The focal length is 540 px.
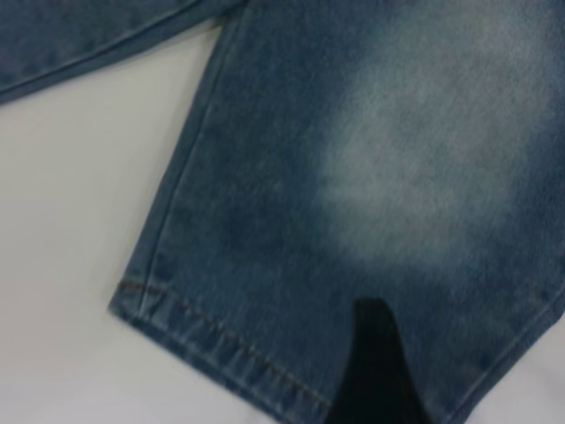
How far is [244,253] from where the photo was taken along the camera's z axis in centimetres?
28.1

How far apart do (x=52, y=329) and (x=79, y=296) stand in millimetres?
22

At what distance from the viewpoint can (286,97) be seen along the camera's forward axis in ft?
0.909

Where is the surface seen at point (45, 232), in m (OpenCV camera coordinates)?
(-0.126, 0.007, 0.283)

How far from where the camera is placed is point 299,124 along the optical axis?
0.910ft

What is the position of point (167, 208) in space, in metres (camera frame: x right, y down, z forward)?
(-0.062, -0.006, 0.278)

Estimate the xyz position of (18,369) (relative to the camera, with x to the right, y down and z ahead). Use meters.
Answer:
(-0.140, 0.078, 0.282)

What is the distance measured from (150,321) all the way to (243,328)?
48 millimetres

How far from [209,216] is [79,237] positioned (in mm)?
69

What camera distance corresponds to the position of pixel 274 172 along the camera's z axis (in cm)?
27.8

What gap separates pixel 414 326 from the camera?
0.284 meters

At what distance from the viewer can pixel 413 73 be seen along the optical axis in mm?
280

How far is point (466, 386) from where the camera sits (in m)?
0.285

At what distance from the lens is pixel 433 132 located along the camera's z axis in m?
0.279

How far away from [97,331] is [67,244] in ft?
0.158

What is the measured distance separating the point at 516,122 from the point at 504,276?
3.13 inches

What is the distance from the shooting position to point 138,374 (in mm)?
285

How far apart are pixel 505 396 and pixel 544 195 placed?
0.108m
